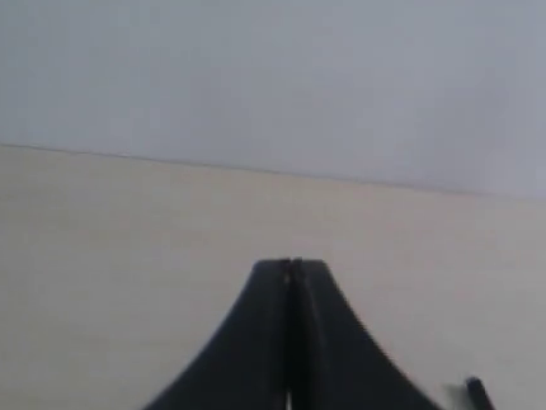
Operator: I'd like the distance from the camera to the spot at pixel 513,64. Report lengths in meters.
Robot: 0.733 m.
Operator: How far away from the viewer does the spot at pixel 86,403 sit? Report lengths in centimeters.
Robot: 53.7 cm.
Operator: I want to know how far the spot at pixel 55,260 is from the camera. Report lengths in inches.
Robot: 25.8 in.
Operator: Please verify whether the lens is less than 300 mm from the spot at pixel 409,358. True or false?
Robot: False.
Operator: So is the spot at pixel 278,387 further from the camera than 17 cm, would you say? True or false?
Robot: False.
